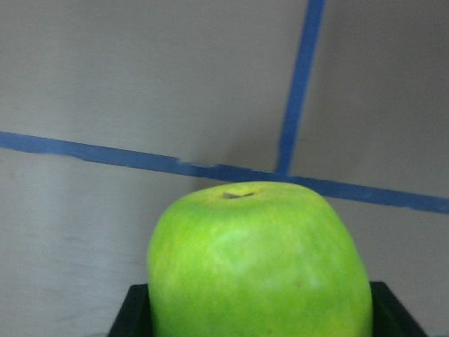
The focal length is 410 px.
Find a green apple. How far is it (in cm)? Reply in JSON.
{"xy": [258, 277], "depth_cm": 13.4}
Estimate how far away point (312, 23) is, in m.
0.228
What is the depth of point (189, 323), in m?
0.136
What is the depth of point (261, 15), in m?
0.227
